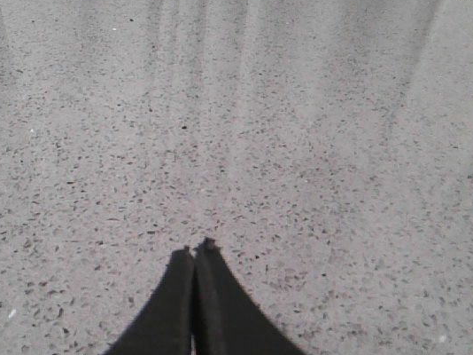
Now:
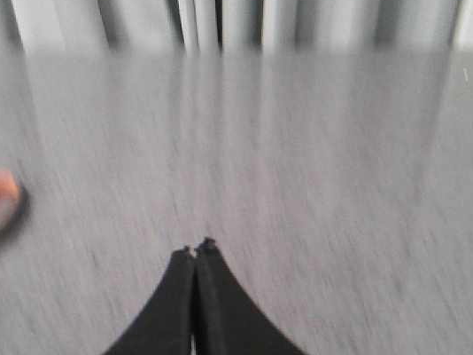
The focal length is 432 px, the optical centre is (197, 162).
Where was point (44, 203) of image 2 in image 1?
[4, 91]
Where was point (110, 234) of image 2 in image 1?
[76, 125]
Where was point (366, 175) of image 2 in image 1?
[352, 80]
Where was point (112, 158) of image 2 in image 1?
[81, 51]
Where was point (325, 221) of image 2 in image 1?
[306, 122]
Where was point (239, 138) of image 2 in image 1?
[221, 39]
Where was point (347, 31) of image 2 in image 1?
out of view
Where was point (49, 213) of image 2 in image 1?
[9, 101]
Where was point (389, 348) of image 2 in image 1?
[362, 240]
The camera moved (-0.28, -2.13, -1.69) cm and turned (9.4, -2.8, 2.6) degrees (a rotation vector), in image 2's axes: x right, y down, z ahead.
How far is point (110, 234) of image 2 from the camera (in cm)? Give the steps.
In image 1: (76, 125)
Lens distortion: small
With the camera's turn undone = (76, 125) rotated by (-9.4, 2.8, -2.6) degrees = (99, 201)
Disparity in y = 201 - 234 = -33 px
Pixels from centre = 201 - 162 = 39 px
Depth = (focal length * move down - pixels from centre * move ahead) / disparity = (432 * (-2.13) - 39 * (-1.69)) / (-33) = (-920.16 - (-65.91)) / (-33) = -854.25 / (-33) = 25.9 cm
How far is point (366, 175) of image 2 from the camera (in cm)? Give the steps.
In image 1: (352, 80)
Lens distortion: small
With the camera's turn undone = (352, 80) rotated by (-9.4, 2.8, -2.6) degrees = (371, 144)
Disparity in y = 144 - 175 = -31 px
Pixels from centre = 144 - 162 = -18 px
Depth = (focal length * move down - pixels from centre * move ahead) / disparity = (432 * (-2.13) - (-18) * (-1.69)) / (-31) = (-920.16 - 30.42) / (-31) = -950.58 / (-31) = 30.7 cm
